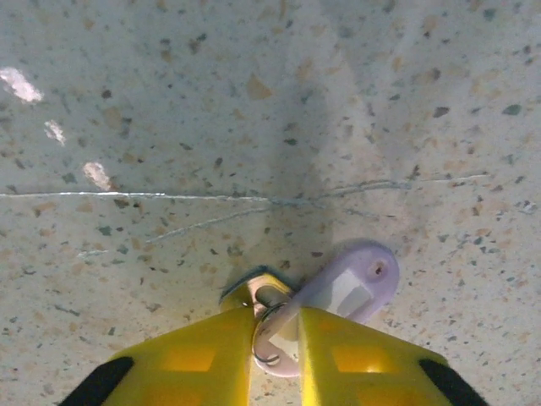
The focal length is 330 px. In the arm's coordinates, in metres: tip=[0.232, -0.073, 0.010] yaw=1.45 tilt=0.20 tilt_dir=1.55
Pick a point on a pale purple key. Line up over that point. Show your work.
Pale purple key: at (355, 283)
Spot straight below the gripper: (274, 323)
Gap right in the image ~ 0.023 m
Gap up in the image ~ 0.010 m
Image right, in the arm's axes = (cos(yaw), sin(yaw)) = (cos(1.45), sin(1.45)) = (0.121, 0.993)
Image up, in the arm's axes = (-sin(yaw), cos(yaw)) = (-0.993, 0.121)
Move = gap right * image right + gap up * image up = 0.023 * (0.121, 0.993) + 0.010 * (-0.993, 0.121) = (-0.007, 0.024) m
Target = tip + move = (0.232, -0.073) + (-0.007, 0.024) = (0.225, -0.049) m
Length of the move = sqrt((-0.007)**2 + 0.024**2) = 0.025 m
Lined up already (within 0.02 m)? 0.025 >= 0.02, so no
